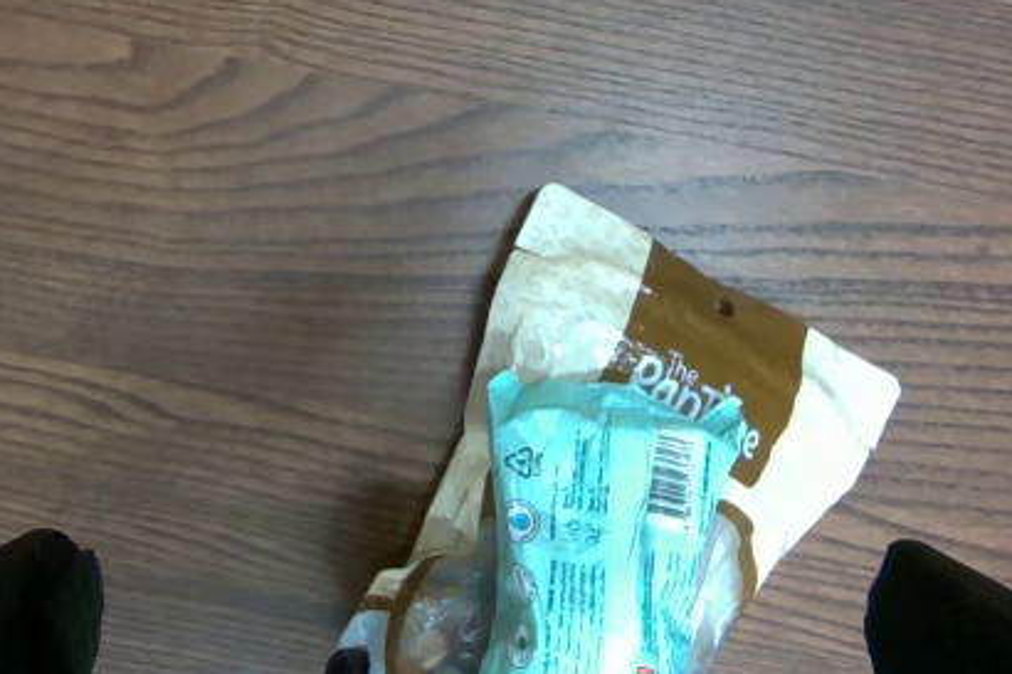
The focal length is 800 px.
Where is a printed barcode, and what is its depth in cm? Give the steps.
Location: (677, 467)
Opposite edges: (669, 517), (681, 434)
Size in pixels = sqrt((681 - 669)^2 + (517 - 434)^2) = 84 px
Actual size: about 2.5 cm
Distance = focal length * actual size / size in pixels = 800 * 2.5 / 84 = 23.8 cm
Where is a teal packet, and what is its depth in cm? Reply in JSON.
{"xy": [610, 462], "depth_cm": 24.4}
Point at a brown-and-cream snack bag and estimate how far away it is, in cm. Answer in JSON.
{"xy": [605, 314], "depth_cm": 26.2}
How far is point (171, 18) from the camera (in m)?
0.297
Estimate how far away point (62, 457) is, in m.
0.298
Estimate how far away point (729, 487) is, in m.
0.264
